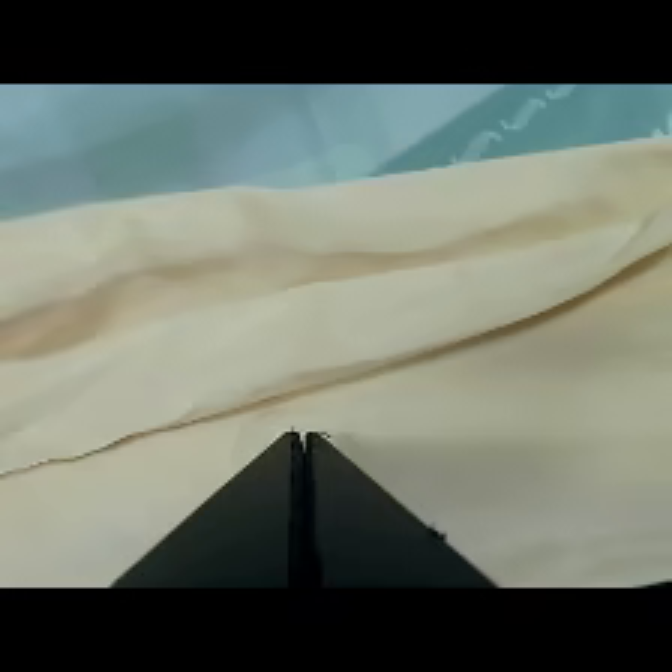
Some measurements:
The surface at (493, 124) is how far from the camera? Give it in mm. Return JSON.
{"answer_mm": 342}

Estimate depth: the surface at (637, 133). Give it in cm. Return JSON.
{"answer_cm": 41.0}

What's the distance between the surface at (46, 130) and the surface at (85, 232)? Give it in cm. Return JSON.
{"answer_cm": 3.4}

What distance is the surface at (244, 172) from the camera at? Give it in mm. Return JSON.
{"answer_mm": 271}

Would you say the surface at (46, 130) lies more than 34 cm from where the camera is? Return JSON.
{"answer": false}

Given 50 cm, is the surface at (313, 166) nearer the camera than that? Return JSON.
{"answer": true}

